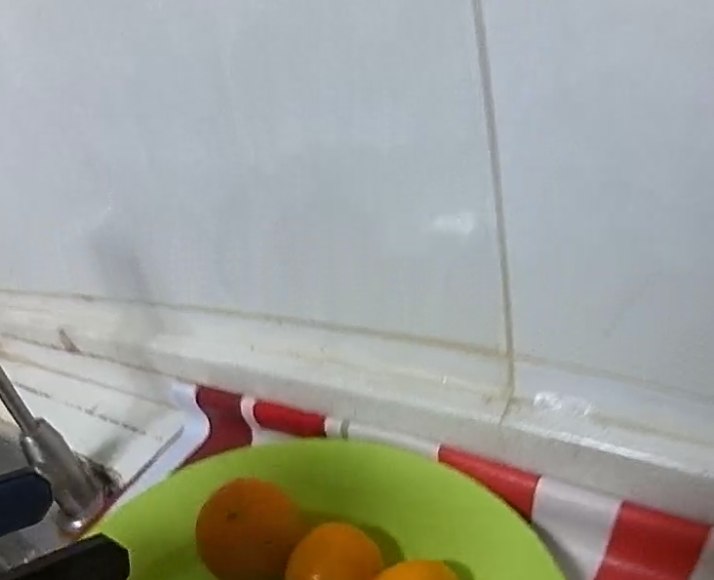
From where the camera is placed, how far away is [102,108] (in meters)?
0.26

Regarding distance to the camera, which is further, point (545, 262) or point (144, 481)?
point (144, 481)

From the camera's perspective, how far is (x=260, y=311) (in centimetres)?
27.6

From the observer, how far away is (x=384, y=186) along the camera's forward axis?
0.20m

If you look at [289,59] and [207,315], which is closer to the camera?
[289,59]

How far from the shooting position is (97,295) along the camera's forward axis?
35.6 cm

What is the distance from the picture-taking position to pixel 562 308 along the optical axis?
188mm

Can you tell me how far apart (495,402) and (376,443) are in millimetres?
52

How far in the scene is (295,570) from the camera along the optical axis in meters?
0.18

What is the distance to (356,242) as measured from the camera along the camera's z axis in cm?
22.3

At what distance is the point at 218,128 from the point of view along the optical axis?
0.23 meters

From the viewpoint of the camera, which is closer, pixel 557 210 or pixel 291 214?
pixel 557 210

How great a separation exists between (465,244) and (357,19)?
0.08 m

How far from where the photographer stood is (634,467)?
0.594ft

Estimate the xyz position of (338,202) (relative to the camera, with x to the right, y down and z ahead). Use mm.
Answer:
(-7, -32, 218)

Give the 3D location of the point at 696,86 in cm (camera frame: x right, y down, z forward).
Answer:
(8.2, -5.8, 13.1)

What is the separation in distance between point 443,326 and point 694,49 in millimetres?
133

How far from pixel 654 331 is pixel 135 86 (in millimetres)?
225

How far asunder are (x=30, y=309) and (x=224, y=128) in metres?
0.28

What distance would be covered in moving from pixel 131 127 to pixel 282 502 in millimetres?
179

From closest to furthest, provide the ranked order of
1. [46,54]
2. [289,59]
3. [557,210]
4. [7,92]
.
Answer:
[557,210] → [289,59] → [46,54] → [7,92]

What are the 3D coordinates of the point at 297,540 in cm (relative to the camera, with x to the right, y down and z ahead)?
(-2.3, 8.9, 20.3)

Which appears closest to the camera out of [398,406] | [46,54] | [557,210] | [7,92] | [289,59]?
[557,210]
